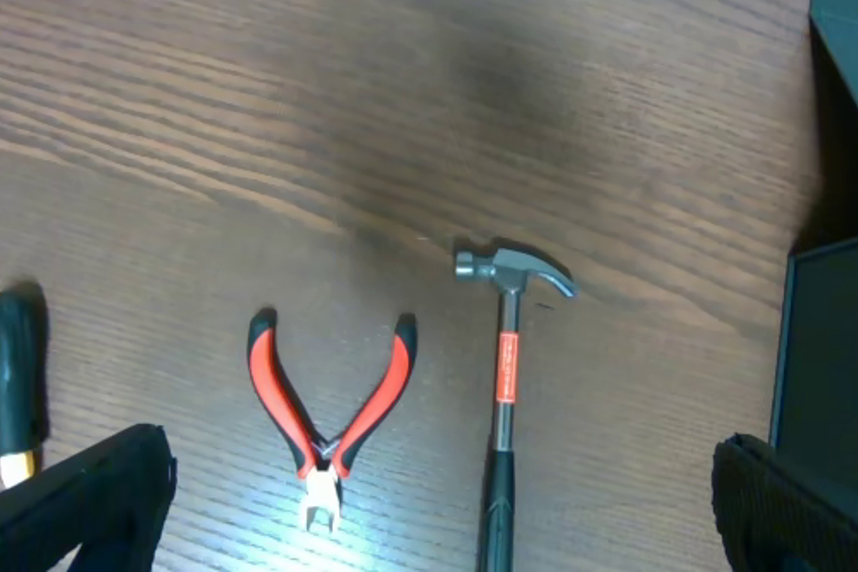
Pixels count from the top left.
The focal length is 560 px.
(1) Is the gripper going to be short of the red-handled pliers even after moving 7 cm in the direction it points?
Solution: Yep.
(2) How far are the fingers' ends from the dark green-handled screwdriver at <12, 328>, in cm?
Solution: 26
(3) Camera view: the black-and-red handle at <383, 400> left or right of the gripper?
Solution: left
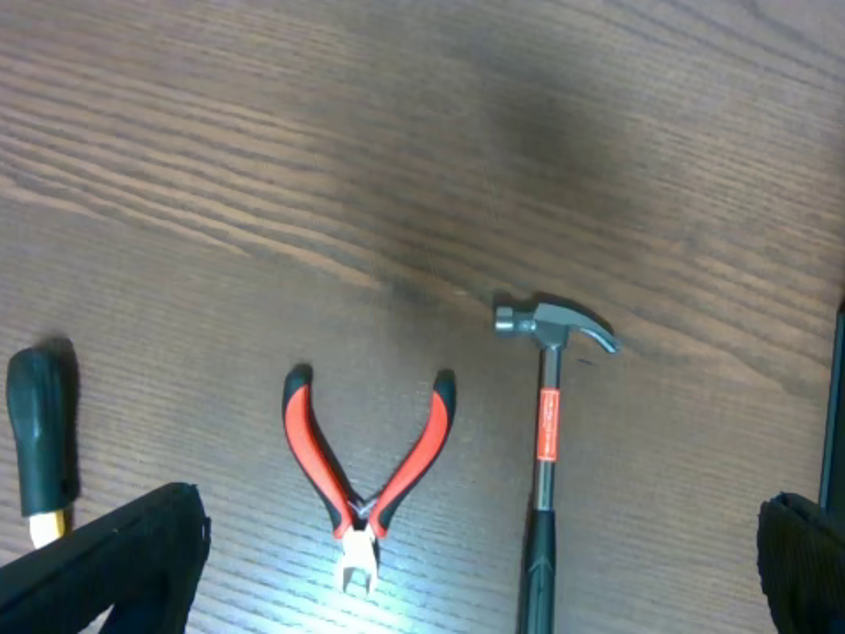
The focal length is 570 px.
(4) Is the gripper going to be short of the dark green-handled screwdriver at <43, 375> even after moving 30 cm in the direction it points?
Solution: Nope.
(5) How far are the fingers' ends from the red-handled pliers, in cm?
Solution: 20
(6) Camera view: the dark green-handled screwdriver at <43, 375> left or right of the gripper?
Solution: left
